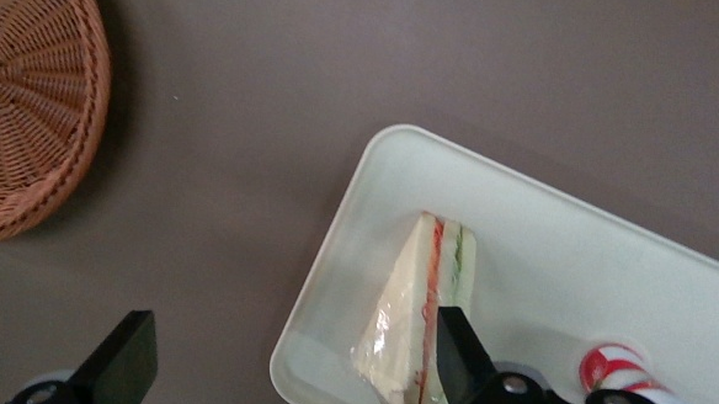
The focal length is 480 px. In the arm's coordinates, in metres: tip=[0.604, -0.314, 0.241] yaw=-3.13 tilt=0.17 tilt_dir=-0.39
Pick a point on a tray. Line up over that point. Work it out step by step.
Tray: at (573, 277)
Where the gripper would land: (357, 175)
Error right in the image ≈ 0.172 m
Error up in the image ≈ -0.082 m
Image right, in the arm's axes = (cos(yaw), sin(yaw)) = (cos(-3.13), sin(-3.13)) = (-1.000, -0.012)
Image up, in the arm's axes = (-sin(yaw), cos(yaw)) = (0.012, -1.000)
Move = error right × image right + error up × image up = 0.172 × (-1.000, -0.012) + (-0.082) × (0.012, -1.000) = (-0.173, 0.080) m
Goal = tip + move = (0.604, -0.314) + (-0.173, 0.080) = (0.431, -0.234) m
Length of the move = √((-0.173)² + 0.080²) = 0.191 m
Already lined up (within 0.02 m)? 0.191 ≥ 0.02, so no
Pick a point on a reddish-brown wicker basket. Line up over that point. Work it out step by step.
Reddish-brown wicker basket: at (20, 52)
Where the gripper would land: (357, 175)
Error right in the image ≈ -0.302 m
Error up in the image ≈ 0.110 m
Image right, in the arm's axes = (cos(yaw), sin(yaw)) = (cos(-3.13), sin(-3.13)) = (-1.000, -0.012)
Image up, in the arm's axes = (-sin(yaw), cos(yaw)) = (0.012, -1.000)
Move = error right × image right + error up × image up = -0.302 × (-1.000, -0.012) + 0.110 × (0.012, -1.000) = (0.303, -0.106) m
Goal = tip + move = (0.604, -0.314) + (0.303, -0.106) = (0.907, -0.420) m
Length of the move = √(0.303² + (-0.106)²) = 0.321 m
Already lined up (within 0.02 m)? 0.321 ≥ 0.02, so no
